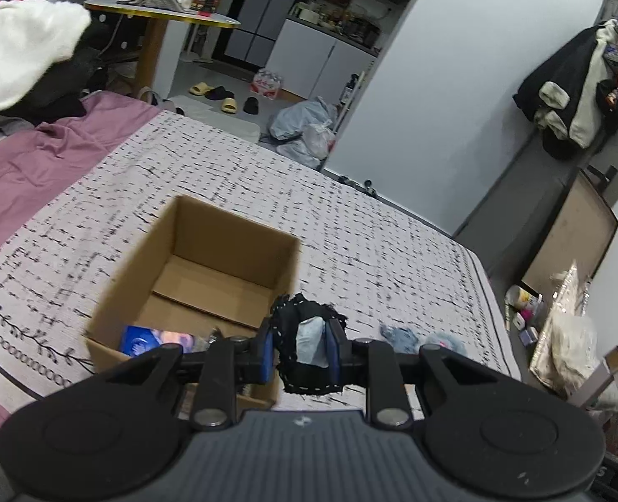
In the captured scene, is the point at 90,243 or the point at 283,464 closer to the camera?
the point at 283,464

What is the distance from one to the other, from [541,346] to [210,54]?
3.575 meters

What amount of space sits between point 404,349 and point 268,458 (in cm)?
42.2

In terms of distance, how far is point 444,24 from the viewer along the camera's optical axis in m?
1.115

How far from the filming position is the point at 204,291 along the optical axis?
0.363 m

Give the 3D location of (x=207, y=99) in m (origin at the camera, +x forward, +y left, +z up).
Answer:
(1.953, 0.718, 1.085)

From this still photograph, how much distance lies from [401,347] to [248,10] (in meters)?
3.445

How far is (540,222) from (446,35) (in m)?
1.050

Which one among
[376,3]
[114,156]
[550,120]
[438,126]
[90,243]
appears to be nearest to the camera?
[90,243]

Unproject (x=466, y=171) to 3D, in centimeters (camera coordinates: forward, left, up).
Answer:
(158.5, -90.3, 45.5)

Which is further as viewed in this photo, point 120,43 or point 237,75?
point 237,75

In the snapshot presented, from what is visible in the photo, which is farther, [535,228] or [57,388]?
[535,228]

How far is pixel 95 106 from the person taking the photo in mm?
566

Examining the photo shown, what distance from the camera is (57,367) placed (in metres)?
0.211

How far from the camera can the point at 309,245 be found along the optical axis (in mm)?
531

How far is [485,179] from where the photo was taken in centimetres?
158.7

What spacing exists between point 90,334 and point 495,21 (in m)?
1.833

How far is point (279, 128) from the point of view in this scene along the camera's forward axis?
5.786ft

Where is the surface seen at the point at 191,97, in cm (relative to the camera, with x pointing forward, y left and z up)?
(188.5, 81.6, 107.8)

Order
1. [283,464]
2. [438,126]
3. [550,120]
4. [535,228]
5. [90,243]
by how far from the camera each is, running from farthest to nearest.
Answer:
[438,126] → [550,120] → [535,228] → [90,243] → [283,464]

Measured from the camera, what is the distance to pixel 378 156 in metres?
1.634

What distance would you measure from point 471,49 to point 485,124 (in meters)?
0.421

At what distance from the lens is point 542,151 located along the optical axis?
1.229 metres
